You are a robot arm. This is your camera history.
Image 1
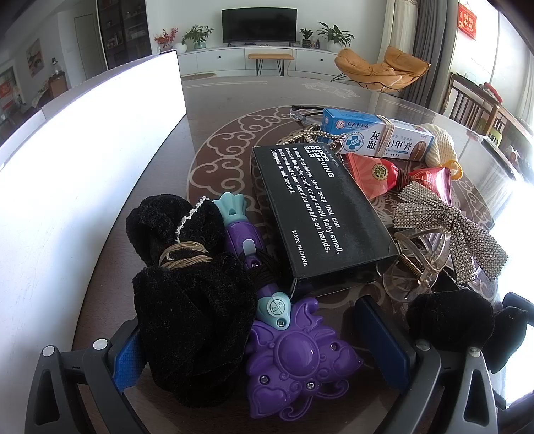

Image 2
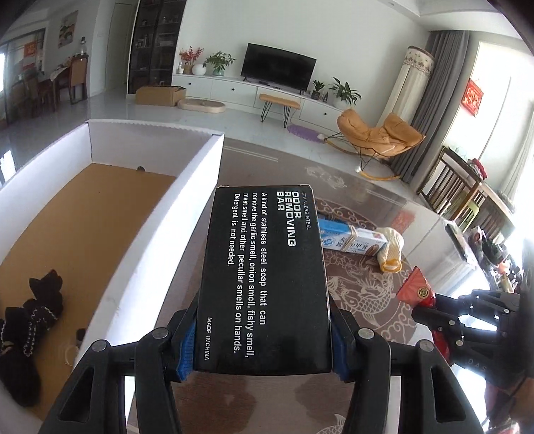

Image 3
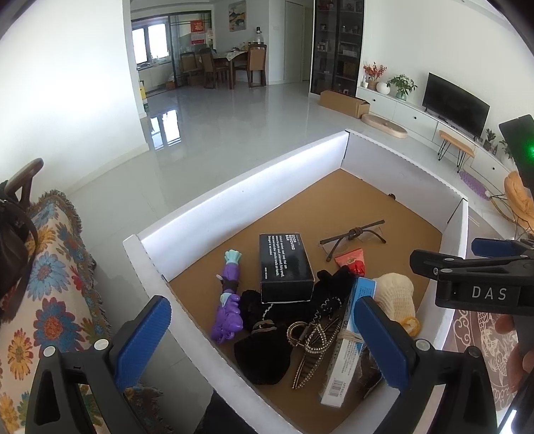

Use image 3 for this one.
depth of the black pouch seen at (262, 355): 0.19m
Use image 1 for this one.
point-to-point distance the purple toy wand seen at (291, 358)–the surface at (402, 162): 0.23m
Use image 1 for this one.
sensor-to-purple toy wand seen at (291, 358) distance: 0.08m
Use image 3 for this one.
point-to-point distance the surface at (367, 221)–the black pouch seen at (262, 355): 0.30m
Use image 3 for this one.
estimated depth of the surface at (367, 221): 0.38m
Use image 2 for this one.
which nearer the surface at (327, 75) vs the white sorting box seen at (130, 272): the white sorting box seen at (130, 272)
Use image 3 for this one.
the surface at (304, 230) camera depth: 0.36m
